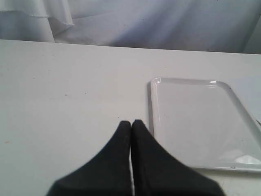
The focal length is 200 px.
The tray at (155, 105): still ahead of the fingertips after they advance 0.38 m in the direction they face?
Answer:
Nope
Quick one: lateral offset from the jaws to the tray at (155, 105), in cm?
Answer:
5.3 cm right
